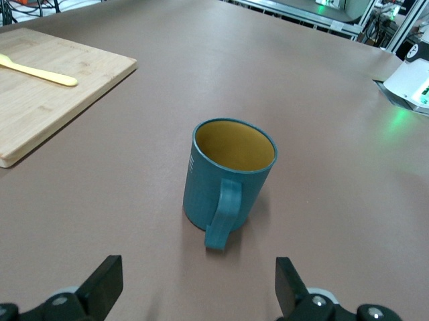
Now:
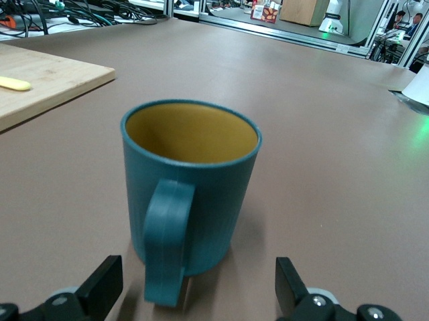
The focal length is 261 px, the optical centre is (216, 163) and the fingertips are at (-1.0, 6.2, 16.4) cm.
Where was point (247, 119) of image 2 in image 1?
[268, 136]
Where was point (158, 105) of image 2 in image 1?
[213, 122]
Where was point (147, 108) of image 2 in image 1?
[207, 124]
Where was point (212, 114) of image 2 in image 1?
[246, 130]
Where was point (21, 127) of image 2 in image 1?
[77, 120]
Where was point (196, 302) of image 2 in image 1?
[230, 249]
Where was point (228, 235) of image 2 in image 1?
[248, 210]
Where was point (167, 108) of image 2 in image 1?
[219, 125]
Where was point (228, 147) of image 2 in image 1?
[257, 157]
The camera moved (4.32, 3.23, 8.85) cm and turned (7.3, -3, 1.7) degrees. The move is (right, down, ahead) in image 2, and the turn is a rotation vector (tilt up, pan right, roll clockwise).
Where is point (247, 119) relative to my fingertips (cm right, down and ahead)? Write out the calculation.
Same point in image 1: (268, 136)
Lens distortion: small
Corrected for the turn = (268, 136) rotated by (-7.3, 3, -1.7) degrees = (282, 167)
Disparity in y = 167 - 119 = 48 px
Pixels from centre = 167 - 163 = 4 px
Depth = (focal length * move down - pixels from centre * move ahead) / disparity = (261 * 3.23 - 4 * 8.85) / 48 = (843.03 - 35.4) / 48 = 807.63 / 48 = 16.8 cm
Right of the camera = (x - centre x) * depth / focal length = (247 - 216) * 16.8 / 261 = 2.0 cm
Down from the camera = (y - centre y) * depth / focal length = (119 - 163) * 16.8 / 261 = -2.8 cm
From the fingertips = (right, down, depth) - fingertips = (2.0, -2.8, 16.8) - (-1.0, 6.2, 16.4) = (3.0, -9.0, 0.4) cm
Would the fingertips close on that exact spot? no
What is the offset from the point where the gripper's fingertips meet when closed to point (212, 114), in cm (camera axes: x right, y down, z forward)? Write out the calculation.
Same point in image 1: (246, 130)
Lens distortion: small
Corrected for the turn = (246, 130) rotated by (-7.3, 3, -1.7) degrees = (259, 162)
Disparity in y = 162 - 114 = 48 px
Pixels from centre = 162 - 163 = -1 px
Depth = (focal length * move down - pixels from centre * move ahead) / disparity = (261 * 3.23 - (-1) * 8.85) / 48 = (843.03 - (-8.85)) / 48 = 851.88 / 48 = 17.7 cm
Right of the camera = (x - centre x) * depth / focal length = (212 - 216) * 17.7 / 261 = -0.3 cm
Down from the camera = (y - centre y) * depth / focal length = (114 - 163) * 17.7 / 261 = -3.3 cm
From the fingertips = (right, down, depth) - fingertips = (-0.3, -3.3, 17.7) - (-1.0, 6.2, 16.4) = (0.7, -9.5, 1.3) cm
Would the fingertips close on that exact spot? no
